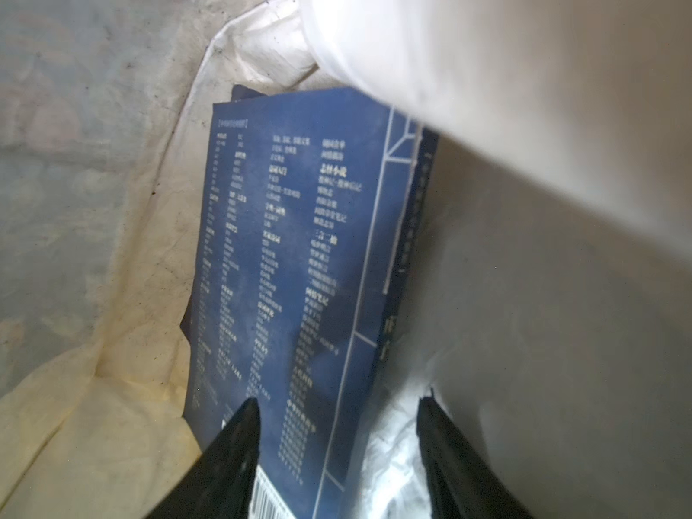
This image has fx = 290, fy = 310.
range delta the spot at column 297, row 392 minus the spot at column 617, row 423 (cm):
4
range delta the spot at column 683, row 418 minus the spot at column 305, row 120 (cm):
-4
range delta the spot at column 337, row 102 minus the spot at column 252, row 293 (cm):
-3
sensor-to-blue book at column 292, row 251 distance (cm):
11
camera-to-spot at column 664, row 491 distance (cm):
7
